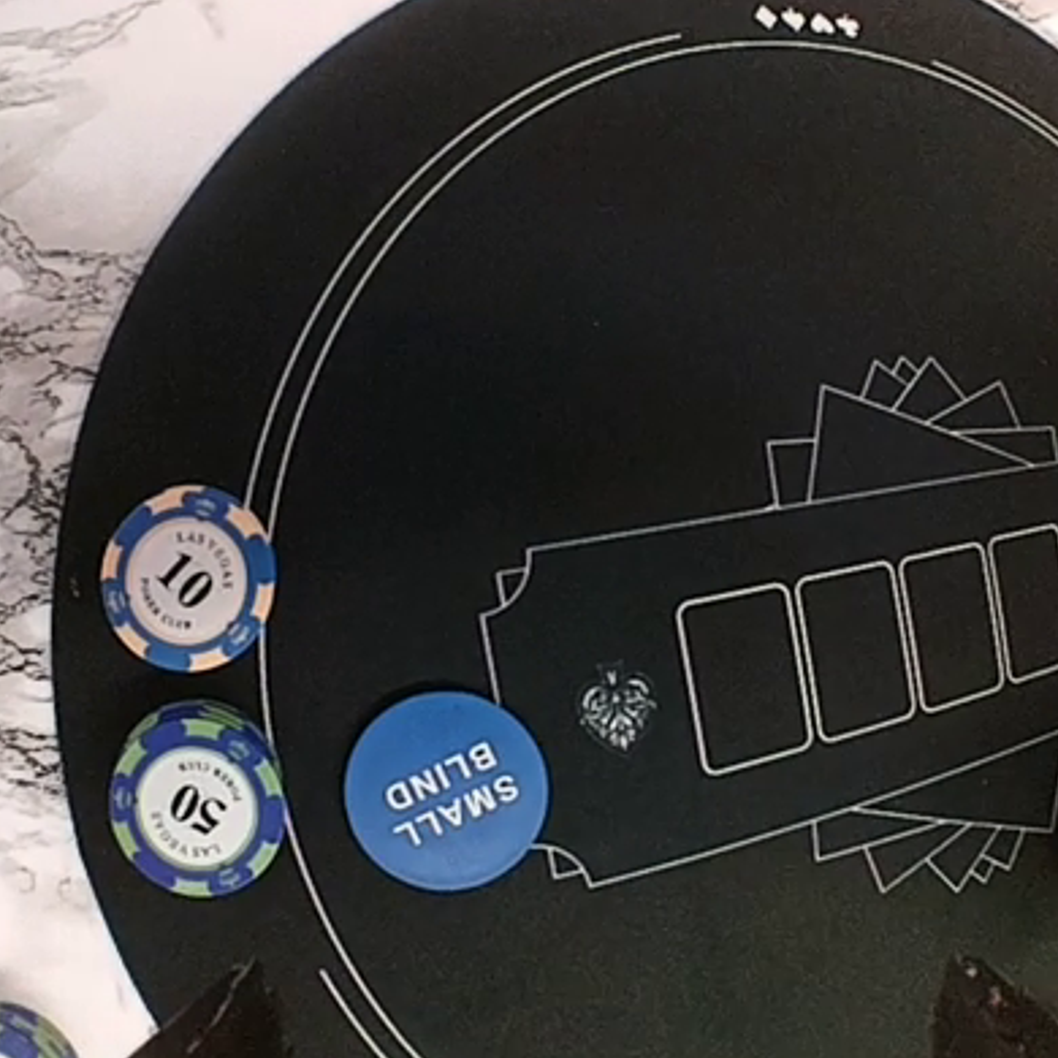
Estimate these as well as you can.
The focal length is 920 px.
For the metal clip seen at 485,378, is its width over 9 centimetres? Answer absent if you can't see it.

absent

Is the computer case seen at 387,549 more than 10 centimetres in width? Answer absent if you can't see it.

absent

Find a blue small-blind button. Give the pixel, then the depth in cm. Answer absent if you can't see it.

446,790, 21.0 centimetres

